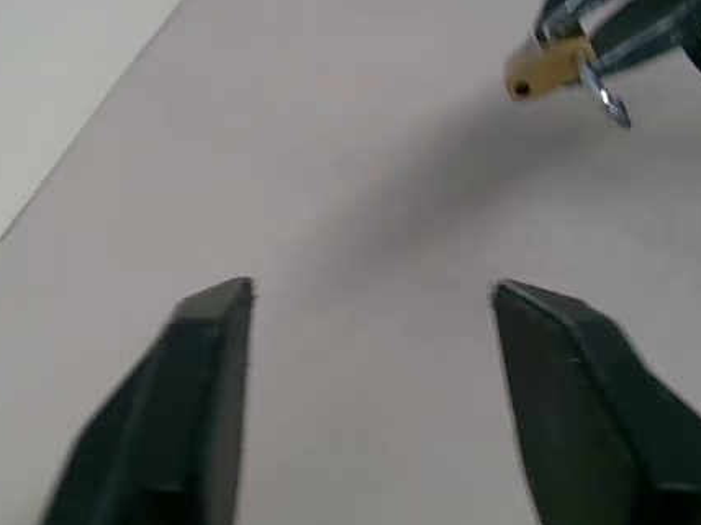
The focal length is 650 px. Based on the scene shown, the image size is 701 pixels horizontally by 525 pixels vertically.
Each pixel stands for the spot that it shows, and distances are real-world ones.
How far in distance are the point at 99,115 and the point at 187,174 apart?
0.190 feet

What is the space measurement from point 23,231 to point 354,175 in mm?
153

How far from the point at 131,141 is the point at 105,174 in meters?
0.024

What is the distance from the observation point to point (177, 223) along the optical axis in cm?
28.3

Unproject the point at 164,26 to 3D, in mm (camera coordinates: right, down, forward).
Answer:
(-107, -136, 366)

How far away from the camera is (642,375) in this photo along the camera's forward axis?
74 millimetres

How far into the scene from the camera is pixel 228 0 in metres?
0.395

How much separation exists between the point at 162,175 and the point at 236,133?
4.7 cm

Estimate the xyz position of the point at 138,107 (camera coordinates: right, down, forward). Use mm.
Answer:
(-107, -79, 322)

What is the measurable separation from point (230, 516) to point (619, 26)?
0.165m

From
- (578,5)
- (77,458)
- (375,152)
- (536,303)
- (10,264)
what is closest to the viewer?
(77,458)

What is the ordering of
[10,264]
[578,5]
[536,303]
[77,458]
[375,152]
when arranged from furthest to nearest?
[375,152] → [10,264] → [578,5] → [536,303] → [77,458]

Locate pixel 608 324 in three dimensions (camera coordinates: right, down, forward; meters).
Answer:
(0.032, 0.008, 0.081)

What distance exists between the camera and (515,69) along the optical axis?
6.75 inches

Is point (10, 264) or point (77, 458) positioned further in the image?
point (10, 264)

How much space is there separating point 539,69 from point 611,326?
105 millimetres

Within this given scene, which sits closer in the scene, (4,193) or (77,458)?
(77,458)

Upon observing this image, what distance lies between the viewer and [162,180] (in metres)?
0.296

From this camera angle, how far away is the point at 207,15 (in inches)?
14.98

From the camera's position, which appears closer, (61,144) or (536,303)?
(536,303)

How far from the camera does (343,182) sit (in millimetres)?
317

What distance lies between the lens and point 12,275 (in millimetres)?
251

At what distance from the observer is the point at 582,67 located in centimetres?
16.5
